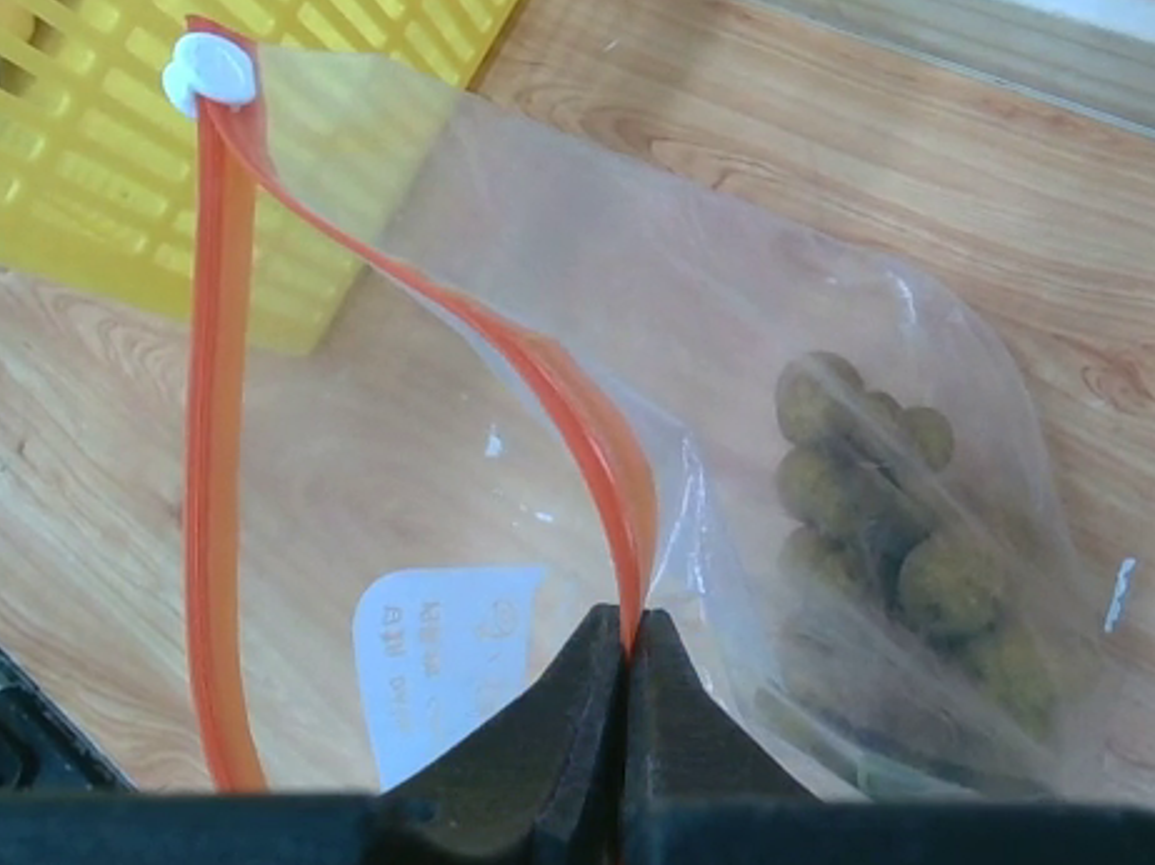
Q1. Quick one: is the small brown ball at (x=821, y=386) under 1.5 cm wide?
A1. No

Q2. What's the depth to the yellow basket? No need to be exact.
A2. 30 cm

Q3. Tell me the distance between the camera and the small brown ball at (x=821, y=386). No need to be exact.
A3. 37 cm

